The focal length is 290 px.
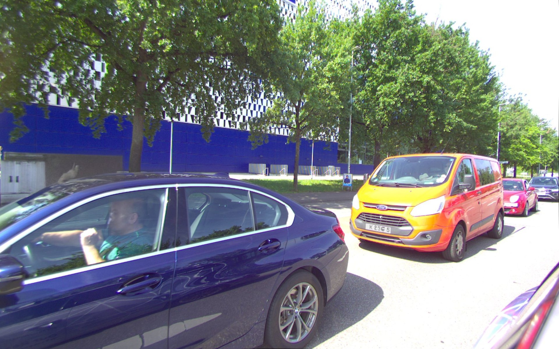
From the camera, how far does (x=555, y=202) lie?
53.5 ft

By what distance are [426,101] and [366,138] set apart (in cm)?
518

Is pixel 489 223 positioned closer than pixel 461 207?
No

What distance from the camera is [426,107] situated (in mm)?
21087

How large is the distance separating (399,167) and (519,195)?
7.20 meters

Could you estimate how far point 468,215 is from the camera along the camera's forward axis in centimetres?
545

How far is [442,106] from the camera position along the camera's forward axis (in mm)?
21899

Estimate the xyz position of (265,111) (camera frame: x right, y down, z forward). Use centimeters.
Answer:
(-70, -400, 2006)

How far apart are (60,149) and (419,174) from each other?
25.1 metres

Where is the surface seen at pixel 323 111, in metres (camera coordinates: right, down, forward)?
(3.14, -3.75, 18.90)

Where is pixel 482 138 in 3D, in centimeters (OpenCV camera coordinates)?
(2342, -359, 3275)

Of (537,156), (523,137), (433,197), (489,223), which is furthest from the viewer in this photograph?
(537,156)

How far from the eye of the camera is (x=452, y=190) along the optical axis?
5061 millimetres

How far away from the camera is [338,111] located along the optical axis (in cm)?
1862

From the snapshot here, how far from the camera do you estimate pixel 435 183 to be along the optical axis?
5.22 metres

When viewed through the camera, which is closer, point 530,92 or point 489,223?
point 489,223

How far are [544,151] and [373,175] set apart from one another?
234ft

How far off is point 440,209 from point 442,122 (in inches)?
836

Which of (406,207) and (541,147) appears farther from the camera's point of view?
(541,147)

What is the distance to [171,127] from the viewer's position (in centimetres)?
2747

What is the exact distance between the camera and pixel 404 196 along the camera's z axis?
16.6 ft

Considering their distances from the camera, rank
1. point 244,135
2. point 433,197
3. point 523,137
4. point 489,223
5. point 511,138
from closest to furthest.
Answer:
1. point 433,197
2. point 489,223
3. point 244,135
4. point 523,137
5. point 511,138

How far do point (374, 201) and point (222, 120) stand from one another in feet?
89.0
